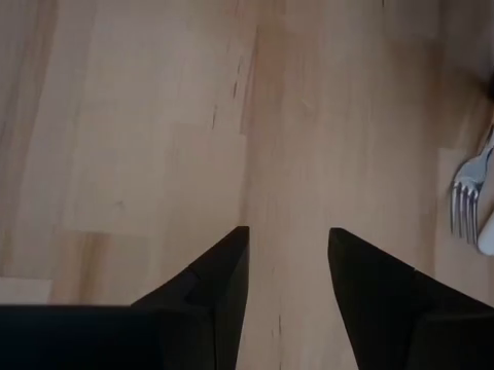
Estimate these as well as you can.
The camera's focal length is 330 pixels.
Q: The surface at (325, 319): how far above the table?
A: 0.000 m
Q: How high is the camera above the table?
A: 0.192 m
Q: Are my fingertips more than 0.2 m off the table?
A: No
